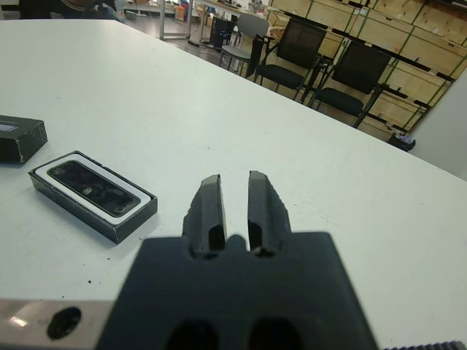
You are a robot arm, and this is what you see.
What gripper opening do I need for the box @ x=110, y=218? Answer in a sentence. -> That'd be about 5.2 cm.
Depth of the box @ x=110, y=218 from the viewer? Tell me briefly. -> 17.8 cm, roughly.
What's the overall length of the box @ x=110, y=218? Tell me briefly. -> Looks like 11.0 cm.
